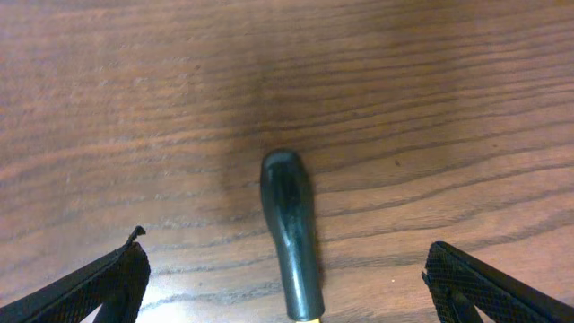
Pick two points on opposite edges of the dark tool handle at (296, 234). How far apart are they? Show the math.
Actual size ≈ 1.9 cm
Edge pixels: (272, 237), (314, 233)
Size in the image = √((314 - 272)² + (237 - 233)²) = 42 px
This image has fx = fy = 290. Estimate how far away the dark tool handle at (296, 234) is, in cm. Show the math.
Distance = focal length · actual size / size in the image = 290 · 1.9 / 42 = 13.1 cm
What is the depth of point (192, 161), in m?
0.144
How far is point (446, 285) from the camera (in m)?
0.083
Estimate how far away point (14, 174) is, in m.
0.140
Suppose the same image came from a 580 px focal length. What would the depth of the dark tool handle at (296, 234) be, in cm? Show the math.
Distance = focal length · actual size / size in the image = 580 · 1.9 / 42 = 26.2 cm
